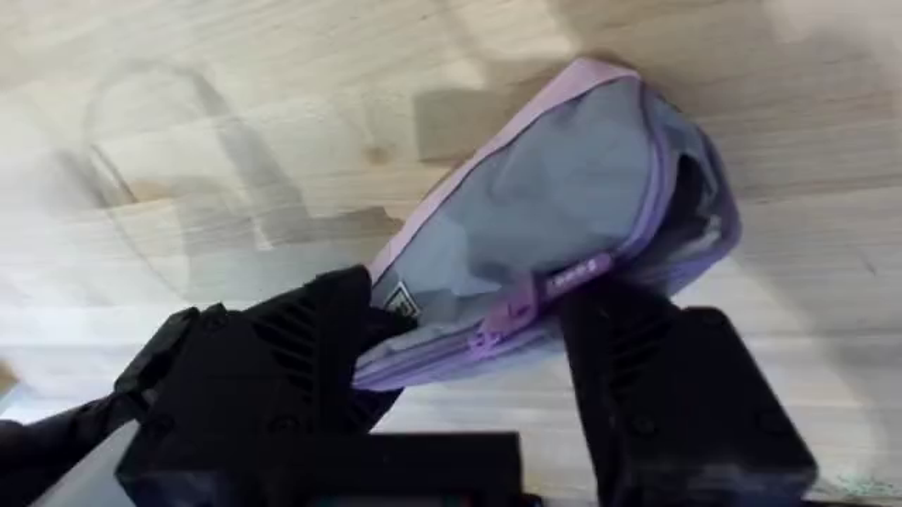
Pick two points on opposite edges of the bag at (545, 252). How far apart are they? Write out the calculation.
Physical size ≈ 16.9 cm
Opposite edges: (401, 386), (688, 122)
Size in pixels = sqrt((688 - 401)^2 + (386 - 122)^2) = 390 px
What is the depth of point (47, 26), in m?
0.30
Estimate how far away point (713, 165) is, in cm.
20.7
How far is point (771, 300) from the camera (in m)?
0.27
